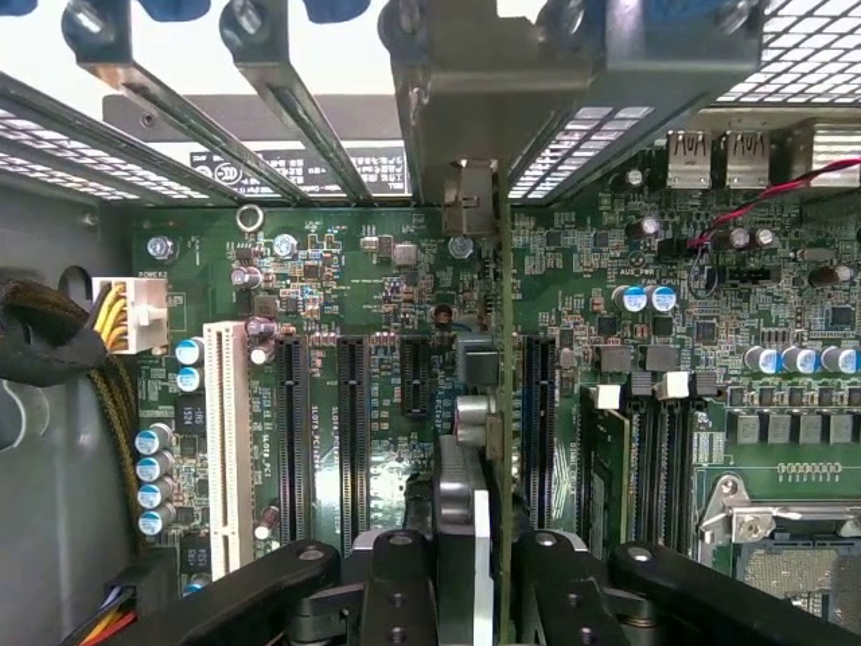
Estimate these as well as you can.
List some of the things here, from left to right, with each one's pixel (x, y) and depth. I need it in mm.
black cable bundle: [74, 349]; 132 mm
white power connector: [147, 308]; 161 mm
silver coin cell battery: [155, 438]; 171 mm
silver coin cell battery: [159, 464]; 172 mm
green computer motherboard: [634, 393]; 161 mm
red wire: [803, 181]; 141 mm

